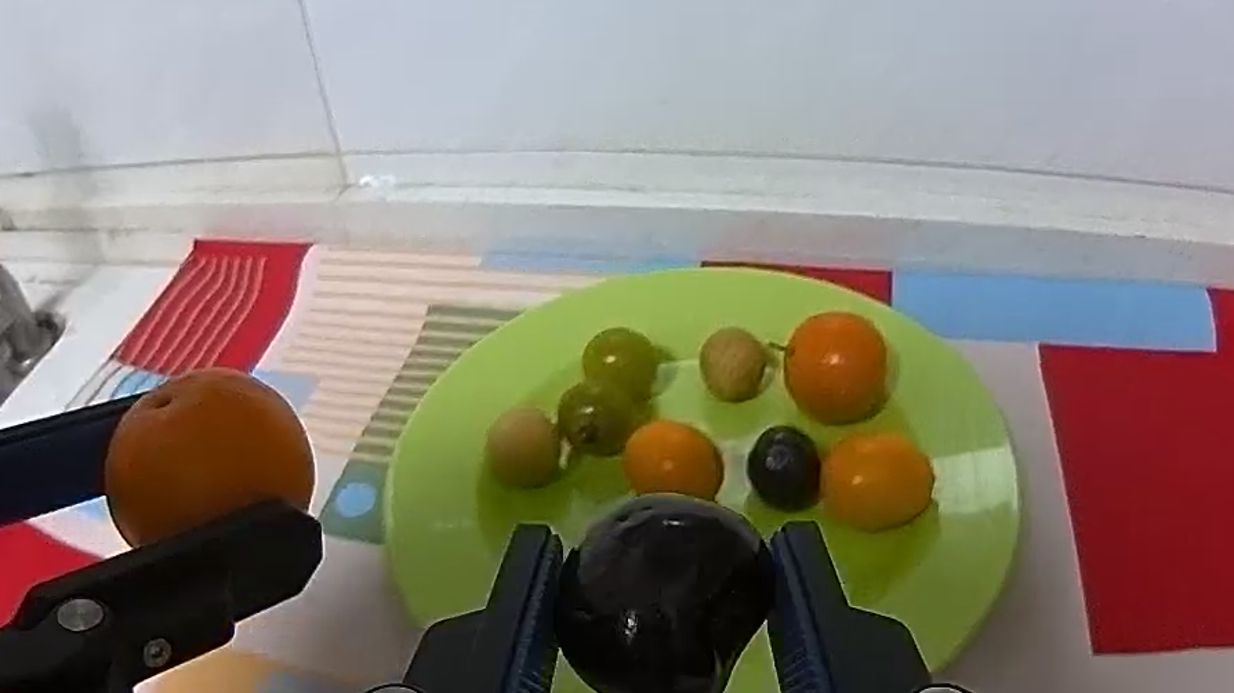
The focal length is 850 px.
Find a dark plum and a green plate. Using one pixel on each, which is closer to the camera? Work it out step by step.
Dark plum: pixel (670, 580), depth: about 10.4 cm
Green plate: pixel (939, 568), depth: about 25.1 cm
Depths: 10.4 < 25.1
Answer: dark plum
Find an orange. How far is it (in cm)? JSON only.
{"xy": [210, 443], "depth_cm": 13.2}
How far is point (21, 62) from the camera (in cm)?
40.4
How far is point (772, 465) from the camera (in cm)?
27.8
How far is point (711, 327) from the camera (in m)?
0.355
